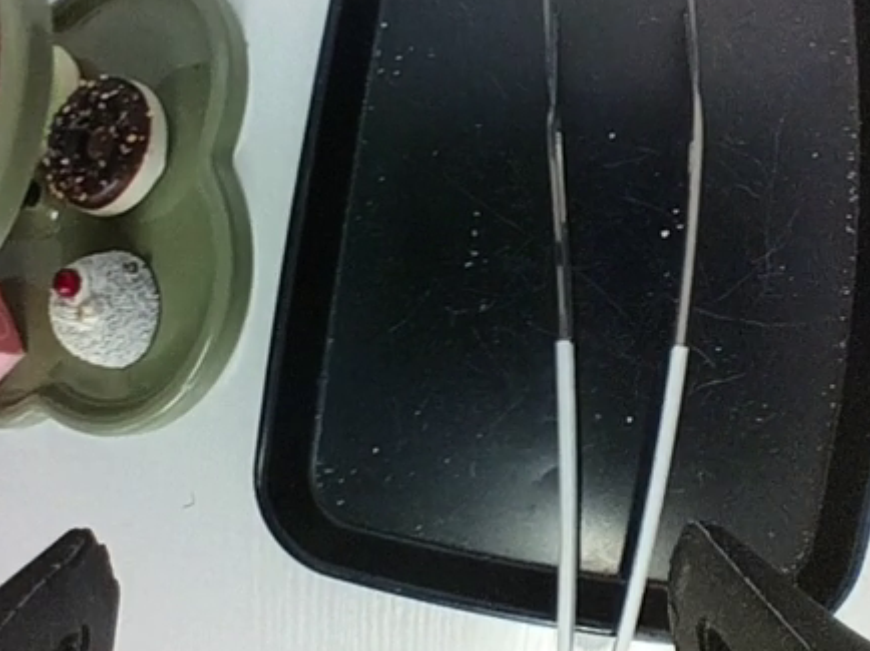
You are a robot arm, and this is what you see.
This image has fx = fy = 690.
1. Is the black tray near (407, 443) positioned less than 8 centimetres from the arm's fingertips? (yes/no)
No.
